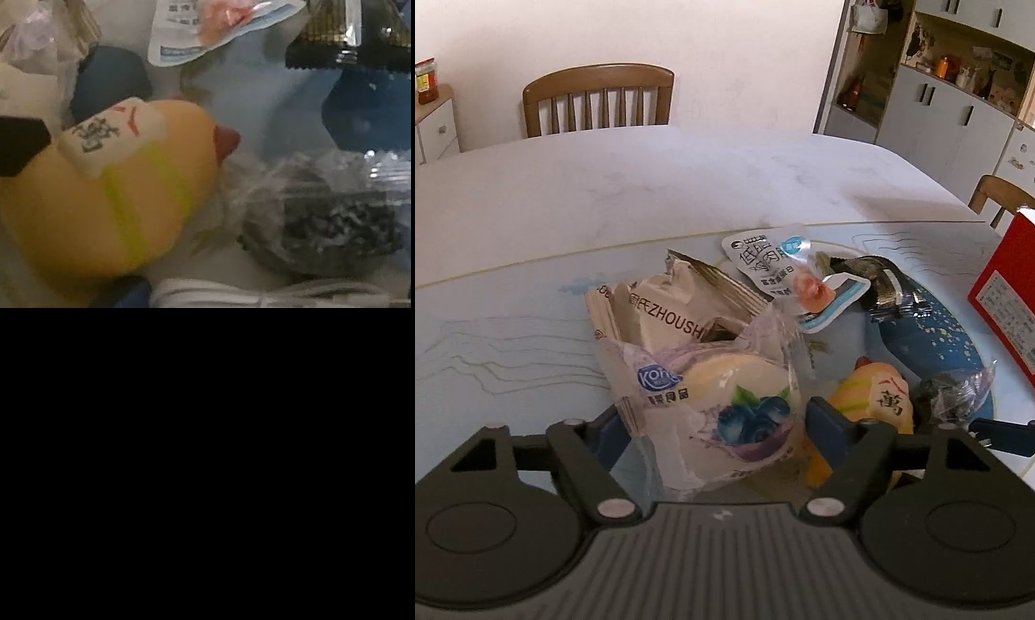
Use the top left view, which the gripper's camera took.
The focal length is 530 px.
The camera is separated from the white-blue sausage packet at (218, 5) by 24.1 centimetres.
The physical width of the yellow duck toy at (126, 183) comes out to 4.4 centimetres.
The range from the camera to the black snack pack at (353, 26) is 20.6 centimetres.
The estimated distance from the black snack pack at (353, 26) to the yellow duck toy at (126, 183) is 11.5 centimetres.
